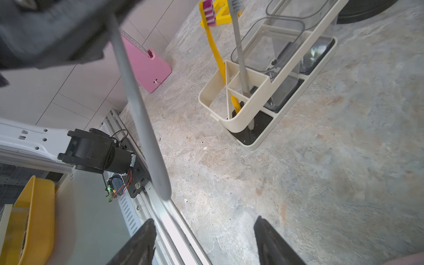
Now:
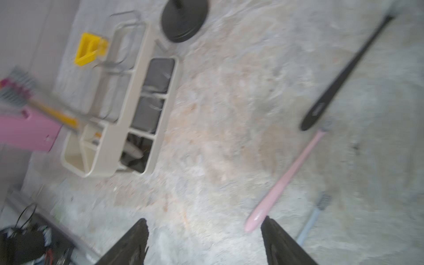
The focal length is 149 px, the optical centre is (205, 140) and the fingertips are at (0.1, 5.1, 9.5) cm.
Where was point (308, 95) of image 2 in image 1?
out of view
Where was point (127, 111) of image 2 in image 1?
[283, 73]
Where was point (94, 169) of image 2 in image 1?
[236, 117]
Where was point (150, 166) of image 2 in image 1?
[257, 142]
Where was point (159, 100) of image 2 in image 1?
[298, 79]
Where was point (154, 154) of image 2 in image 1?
[265, 133]
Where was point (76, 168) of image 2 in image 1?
[212, 110]
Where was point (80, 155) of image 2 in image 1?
[211, 101]
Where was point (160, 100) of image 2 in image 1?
[298, 79]
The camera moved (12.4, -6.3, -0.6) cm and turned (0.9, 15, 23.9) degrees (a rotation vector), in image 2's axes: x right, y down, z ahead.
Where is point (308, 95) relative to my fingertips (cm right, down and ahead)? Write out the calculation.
Match in image 1: out of view, so can't triangulate
Depth by eye ≈ 21.5 cm
Right of the camera ≈ 14.9 cm
Down from the camera ≈ -6.1 cm
Offset = (right, down, depth) - fingertips = (14.9, -6.1, 21.5) - (0.1, 5.1, 9.5) = (14.8, -11.2, 12.0) cm
Would closing now pinch that exact spot? no
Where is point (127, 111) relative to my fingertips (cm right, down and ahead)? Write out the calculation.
Match in image 1: (283, 73)
Lens distortion: small
Without the rotation = (283, 73) rotated by (-0.9, -15, -23.9) degrees = (209, 64)
Shift in x = 209 - 127 = 82 px
Pixels from centre = 209 - 205 = 4 px
Depth = (focal length * move right - pixels from centre * move ahead) / shift = (149 * 12.4 - 4 * (-0.6)) / 82 = (1847.6 - (-2.4)) / 82 = 1850 / 82 = 22.6 cm
Right of the camera ≈ -11.8 cm
Down from the camera ≈ -4.1 cm
Offset = (right, down, depth) - fingertips = (-11.8, -4.1, 22.6) - (0.1, 5.1, 9.5) = (-11.9, -9.2, 13.1) cm
Would closing now pinch that exact spot? no
